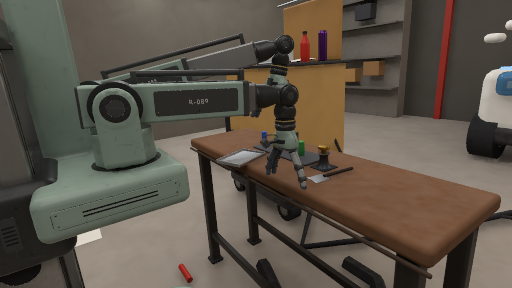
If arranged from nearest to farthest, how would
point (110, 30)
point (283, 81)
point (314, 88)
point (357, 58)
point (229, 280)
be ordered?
point (283, 81), point (229, 280), point (314, 88), point (110, 30), point (357, 58)

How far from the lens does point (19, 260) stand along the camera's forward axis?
1.706 ft

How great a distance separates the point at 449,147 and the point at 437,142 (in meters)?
0.250

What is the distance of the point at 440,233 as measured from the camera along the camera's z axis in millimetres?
616

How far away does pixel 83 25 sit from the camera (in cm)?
410.9

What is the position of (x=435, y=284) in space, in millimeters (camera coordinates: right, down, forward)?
(958, 750, 1496)

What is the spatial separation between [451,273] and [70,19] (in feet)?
16.497

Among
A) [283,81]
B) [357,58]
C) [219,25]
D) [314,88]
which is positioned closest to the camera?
[283,81]

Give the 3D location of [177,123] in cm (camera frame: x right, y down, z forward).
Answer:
(-145.3, -37.9, 518.3)

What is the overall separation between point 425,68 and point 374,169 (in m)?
5.466

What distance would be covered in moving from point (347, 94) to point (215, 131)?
3.241 metres

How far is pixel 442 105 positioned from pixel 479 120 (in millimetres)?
2451

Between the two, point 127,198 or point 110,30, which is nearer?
point 127,198

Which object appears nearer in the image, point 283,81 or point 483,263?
point 283,81

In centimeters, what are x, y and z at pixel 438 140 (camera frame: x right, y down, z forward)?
(261.2, -5.0, 400.9)

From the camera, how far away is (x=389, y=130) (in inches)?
186.08

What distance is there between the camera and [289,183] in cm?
92.3

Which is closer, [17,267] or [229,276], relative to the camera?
[17,267]

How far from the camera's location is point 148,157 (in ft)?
2.058

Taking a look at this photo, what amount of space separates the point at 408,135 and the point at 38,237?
4757 millimetres

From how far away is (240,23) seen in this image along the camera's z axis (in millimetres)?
5515

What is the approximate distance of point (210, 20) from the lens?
516.5 centimetres

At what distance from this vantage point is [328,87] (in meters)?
2.108
